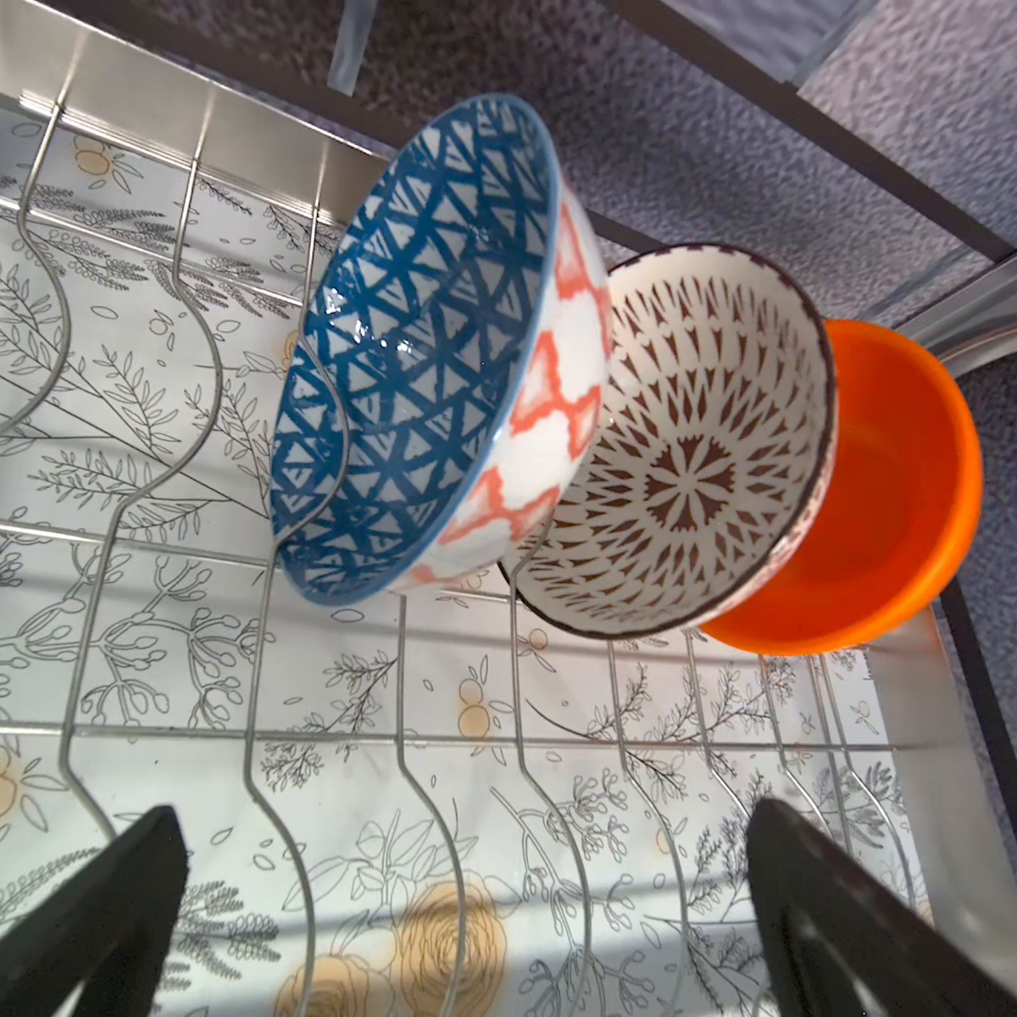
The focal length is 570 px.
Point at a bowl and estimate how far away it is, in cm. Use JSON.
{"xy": [456, 315], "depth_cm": 18.6}
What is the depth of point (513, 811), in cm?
20.6
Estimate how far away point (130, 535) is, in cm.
18.0
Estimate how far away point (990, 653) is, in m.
0.36
